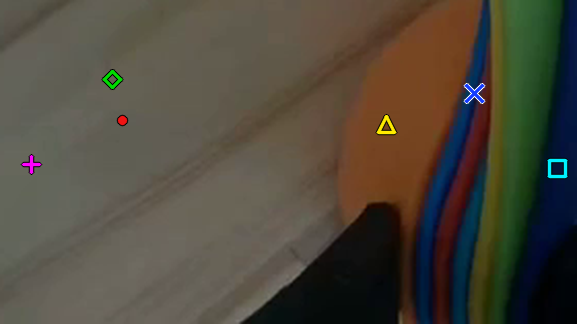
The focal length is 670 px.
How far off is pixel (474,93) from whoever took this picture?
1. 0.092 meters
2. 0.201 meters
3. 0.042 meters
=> 1. 0.092 meters
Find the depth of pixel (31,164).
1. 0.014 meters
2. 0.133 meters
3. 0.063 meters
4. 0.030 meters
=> 2. 0.133 meters
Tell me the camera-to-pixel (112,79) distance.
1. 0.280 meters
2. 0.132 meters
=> 2. 0.132 meters
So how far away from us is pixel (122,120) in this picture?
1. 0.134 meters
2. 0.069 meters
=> 1. 0.134 meters
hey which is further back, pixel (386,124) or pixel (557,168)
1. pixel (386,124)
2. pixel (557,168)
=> 1. pixel (386,124)
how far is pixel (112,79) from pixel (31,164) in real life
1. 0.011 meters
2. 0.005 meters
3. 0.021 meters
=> 3. 0.021 meters
